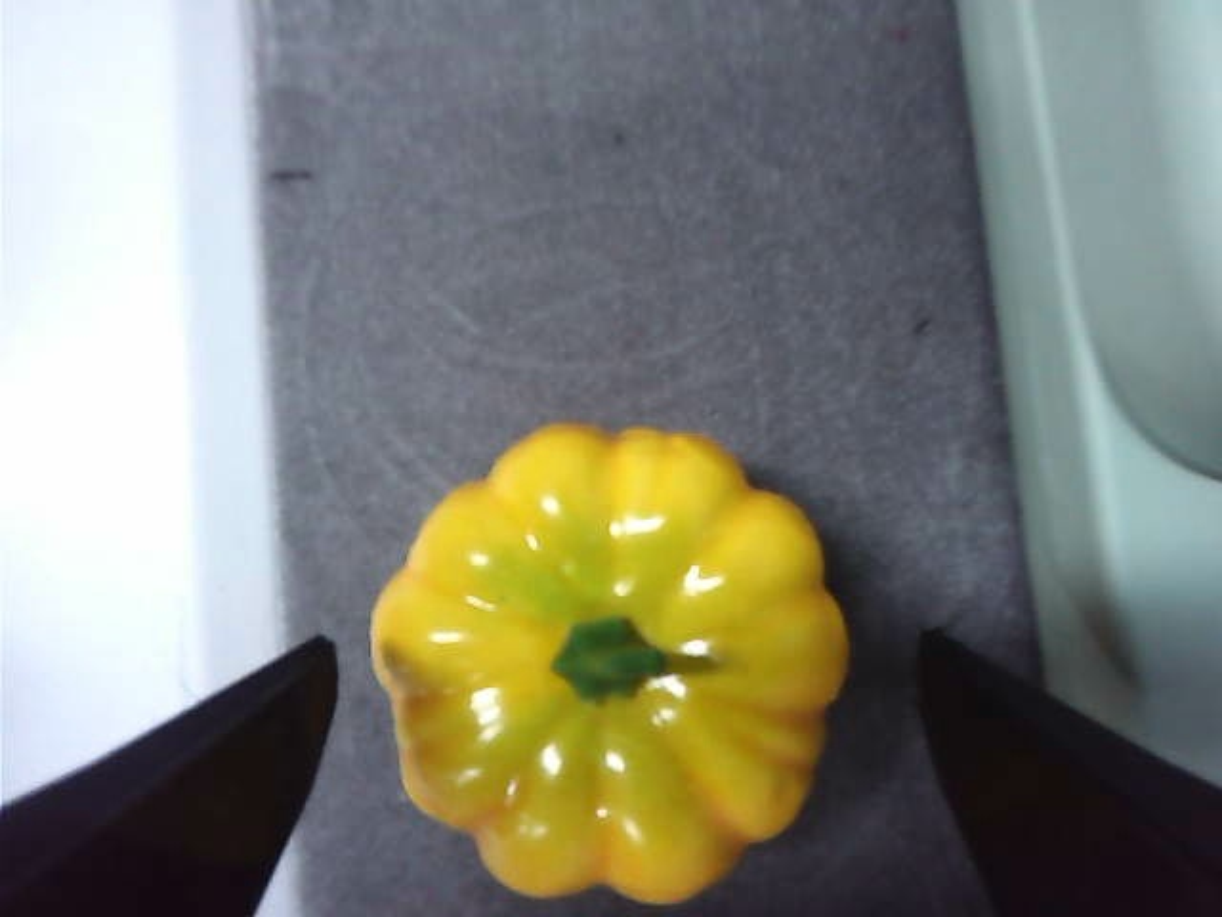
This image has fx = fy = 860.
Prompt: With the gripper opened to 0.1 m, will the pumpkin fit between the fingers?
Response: yes

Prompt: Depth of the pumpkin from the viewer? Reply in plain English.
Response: Measured from the camera, the pumpkin is 0.128 m away.

